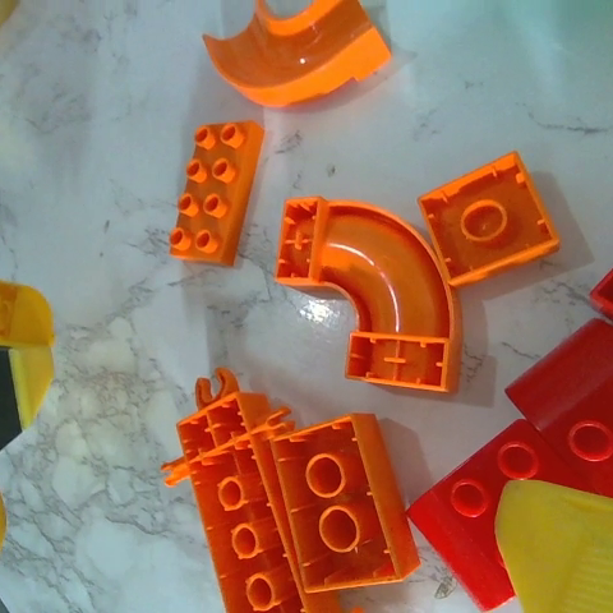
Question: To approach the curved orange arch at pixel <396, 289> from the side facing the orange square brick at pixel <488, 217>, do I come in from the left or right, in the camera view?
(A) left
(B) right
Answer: (B)

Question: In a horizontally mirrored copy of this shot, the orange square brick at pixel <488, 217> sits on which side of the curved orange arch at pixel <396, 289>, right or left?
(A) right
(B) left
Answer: (B)

